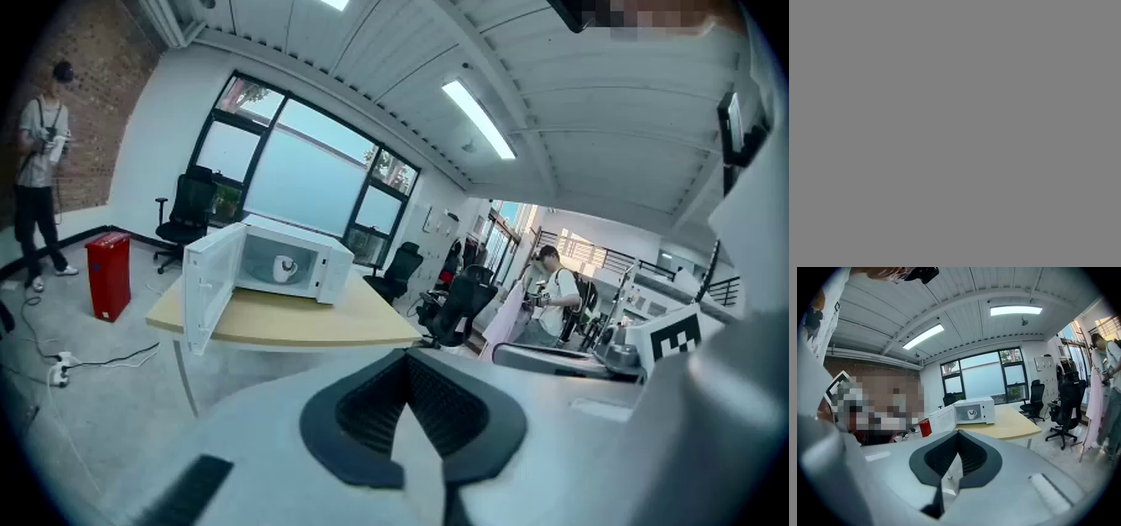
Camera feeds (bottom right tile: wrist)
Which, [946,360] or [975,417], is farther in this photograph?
[946,360]

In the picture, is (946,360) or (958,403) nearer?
(958,403)

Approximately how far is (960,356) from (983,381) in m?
1.409

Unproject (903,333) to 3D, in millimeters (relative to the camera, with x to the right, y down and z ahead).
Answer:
(-1315, -1439, 1277)

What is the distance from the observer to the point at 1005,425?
0.641 metres

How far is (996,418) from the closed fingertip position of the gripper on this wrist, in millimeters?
887

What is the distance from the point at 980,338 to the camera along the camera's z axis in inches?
92.54

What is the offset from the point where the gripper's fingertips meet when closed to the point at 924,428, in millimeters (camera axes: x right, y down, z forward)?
(-804, 730, 1524)

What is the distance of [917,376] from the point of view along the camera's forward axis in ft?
11.427

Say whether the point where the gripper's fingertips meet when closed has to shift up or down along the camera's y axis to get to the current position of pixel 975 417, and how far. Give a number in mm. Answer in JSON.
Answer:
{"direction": "down", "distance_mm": 208}

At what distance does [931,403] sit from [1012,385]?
362.8 cm

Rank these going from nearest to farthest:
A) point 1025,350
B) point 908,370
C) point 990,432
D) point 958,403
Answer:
point 990,432
point 958,403
point 1025,350
point 908,370

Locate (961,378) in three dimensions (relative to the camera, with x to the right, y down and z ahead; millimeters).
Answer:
(105, -704, 3239)

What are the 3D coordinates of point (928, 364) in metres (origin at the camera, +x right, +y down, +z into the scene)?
(-1.525, -1.482, 3.485)

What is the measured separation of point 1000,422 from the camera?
2.338ft

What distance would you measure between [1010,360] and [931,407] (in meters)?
4.065

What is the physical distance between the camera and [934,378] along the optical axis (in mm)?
3441

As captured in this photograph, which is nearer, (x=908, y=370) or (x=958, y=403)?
(x=958, y=403)

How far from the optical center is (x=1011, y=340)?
2.127m

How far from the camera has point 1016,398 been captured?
2.600 m

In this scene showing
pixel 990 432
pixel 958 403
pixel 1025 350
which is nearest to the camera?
pixel 990 432

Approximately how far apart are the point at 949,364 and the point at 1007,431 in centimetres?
342.5

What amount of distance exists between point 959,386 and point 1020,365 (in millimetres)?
2663

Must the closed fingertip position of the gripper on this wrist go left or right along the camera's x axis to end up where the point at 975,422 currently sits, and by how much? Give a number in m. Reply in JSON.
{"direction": "right", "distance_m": 0.186}

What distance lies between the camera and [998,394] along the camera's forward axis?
280.6 cm

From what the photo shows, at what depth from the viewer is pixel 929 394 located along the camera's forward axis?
357.8 centimetres

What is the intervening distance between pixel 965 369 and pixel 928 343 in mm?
1731
